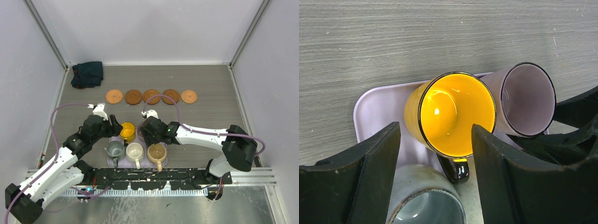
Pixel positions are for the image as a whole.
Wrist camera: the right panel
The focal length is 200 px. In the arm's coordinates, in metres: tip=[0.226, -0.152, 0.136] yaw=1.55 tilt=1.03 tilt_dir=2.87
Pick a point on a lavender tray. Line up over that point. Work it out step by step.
Lavender tray: at (373, 109)
Where the gripper would land: (421, 126)
Gap right in the image ≈ -0.036 m
Gap up in the image ≈ 0.020 m
Image right, in the arm's axes = (cos(yaw), sin(yaw)) = (cos(1.55), sin(1.55)) = (0.021, 1.000)
Image up, in the arm's axes = (-sin(yaw), cos(yaw)) = (-1.000, 0.021)
Move = gap right * image right + gap up * image up = -0.036 * (0.021, 1.000) + 0.020 * (-1.000, 0.021) = (-0.021, -0.036) m
New position = tip + move = (0.226, -0.152) + (-0.021, -0.036) = (0.205, -0.188) m
Distance to move = sqrt((-0.021)^2 + (-0.036)^2) = 0.042 m
Lined up to begin with (within 0.02 m)? 0.042 >= 0.02, so no
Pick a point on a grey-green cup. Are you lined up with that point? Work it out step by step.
Grey-green cup: at (423, 199)
Where the gripper would land: (421, 126)
Gap right in the image ≈ 0.026 m
Gap up in the image ≈ -0.090 m
Image right, in the arm's axes = (cos(yaw), sin(yaw)) = (cos(1.55), sin(1.55)) = (0.021, 1.000)
Image up, in the arm's axes = (-sin(yaw), cos(yaw)) = (-1.000, 0.021)
Move = gap right * image right + gap up * image up = 0.026 * (0.021, 1.000) + (-0.090) * (-1.000, 0.021) = (0.091, 0.024) m
New position = tip + move = (0.226, -0.152) + (0.091, 0.024) = (0.317, -0.128) m
Distance to move = sqrt(0.091^2 + 0.024^2) = 0.094 m
Lined up (within 0.02 m)? 0.094 >= 0.02, so no
